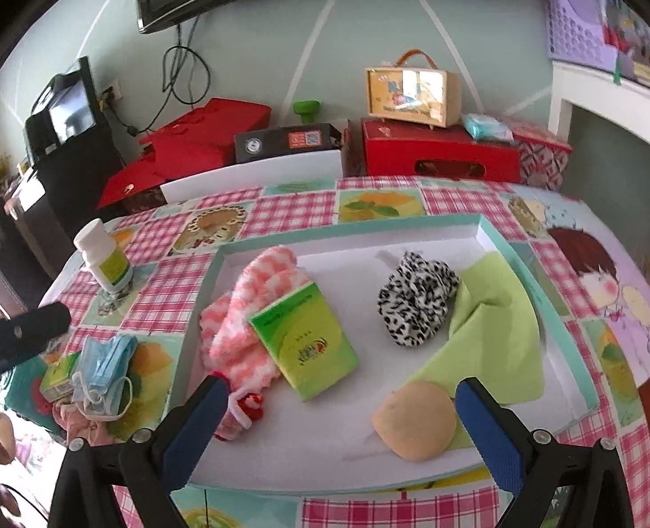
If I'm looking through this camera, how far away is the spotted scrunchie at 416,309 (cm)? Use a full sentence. The range from the camera to the spotted scrunchie at 416,309 is 18.7 cm.
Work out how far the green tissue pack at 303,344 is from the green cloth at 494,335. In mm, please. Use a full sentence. The estimated distance from the green cloth at 494,335 to the green tissue pack at 303,344 is 139 mm.
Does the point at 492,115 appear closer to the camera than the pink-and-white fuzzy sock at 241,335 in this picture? No
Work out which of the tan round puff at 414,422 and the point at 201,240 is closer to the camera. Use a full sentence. Comparing the tan round puff at 414,422 and the point at 201,240, the smaller distance from the camera belongs to the tan round puff at 414,422.
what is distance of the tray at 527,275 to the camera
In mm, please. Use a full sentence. The tray at 527,275 is at a depth of 193 mm.
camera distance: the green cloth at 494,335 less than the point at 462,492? No
